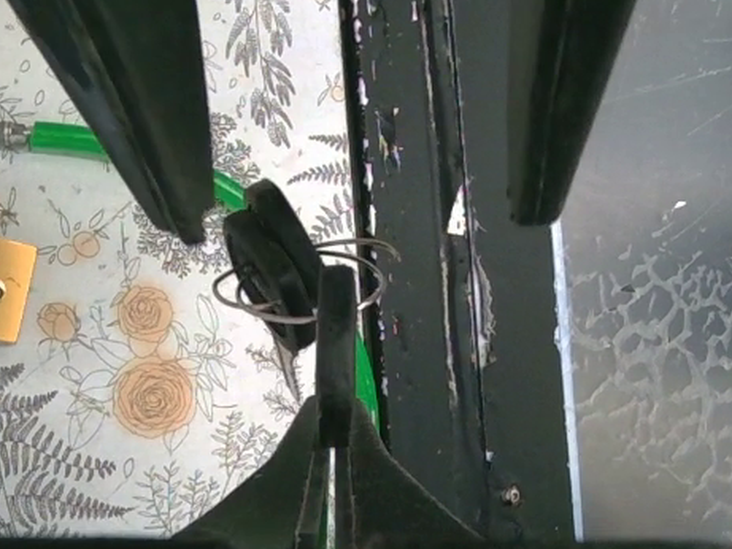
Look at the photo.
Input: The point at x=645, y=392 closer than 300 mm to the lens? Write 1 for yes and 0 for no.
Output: 0
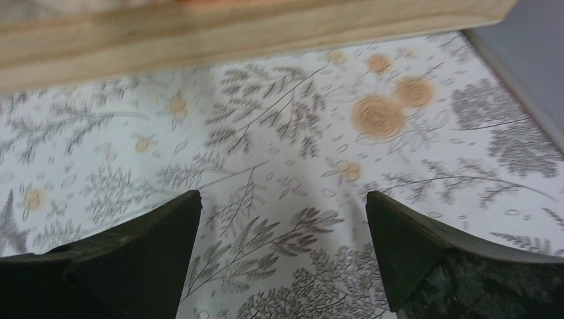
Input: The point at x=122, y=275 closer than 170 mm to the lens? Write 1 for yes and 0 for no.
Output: 1
